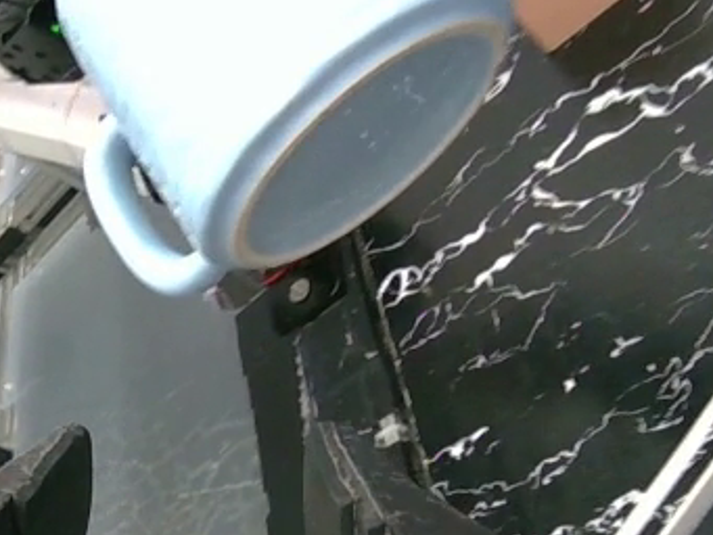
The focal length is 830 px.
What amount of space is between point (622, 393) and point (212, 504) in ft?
1.040

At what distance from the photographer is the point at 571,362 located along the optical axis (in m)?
0.453

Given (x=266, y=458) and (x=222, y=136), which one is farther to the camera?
(x=266, y=458)

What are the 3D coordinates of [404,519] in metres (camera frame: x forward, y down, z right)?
(0.096, 0.030, 0.006)

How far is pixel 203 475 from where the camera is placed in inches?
24.47

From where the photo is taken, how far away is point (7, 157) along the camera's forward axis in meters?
1.226

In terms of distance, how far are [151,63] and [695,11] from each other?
398mm

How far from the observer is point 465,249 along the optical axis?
0.541 m

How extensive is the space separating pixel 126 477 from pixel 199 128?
0.571 metres

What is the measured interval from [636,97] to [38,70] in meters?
0.339

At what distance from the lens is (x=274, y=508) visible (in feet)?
1.813

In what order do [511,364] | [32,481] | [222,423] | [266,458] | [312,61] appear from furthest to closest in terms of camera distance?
[222,423]
[266,458]
[511,364]
[312,61]
[32,481]

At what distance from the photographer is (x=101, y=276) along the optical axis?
894 mm

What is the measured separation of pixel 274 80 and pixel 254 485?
44.5 cm

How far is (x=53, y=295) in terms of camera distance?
968 mm

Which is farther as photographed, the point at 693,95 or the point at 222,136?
the point at 693,95

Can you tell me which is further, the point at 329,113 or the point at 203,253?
the point at 203,253

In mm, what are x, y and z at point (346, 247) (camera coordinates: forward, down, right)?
(623, -14, -9)

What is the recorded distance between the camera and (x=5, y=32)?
1.391ft

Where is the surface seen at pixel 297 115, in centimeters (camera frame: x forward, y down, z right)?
(18.3, -3.3, -1.3)

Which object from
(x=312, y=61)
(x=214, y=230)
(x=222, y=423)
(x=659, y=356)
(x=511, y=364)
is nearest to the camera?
(x=312, y=61)

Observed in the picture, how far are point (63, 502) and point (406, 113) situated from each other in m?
0.141

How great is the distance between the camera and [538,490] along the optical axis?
1.416 ft
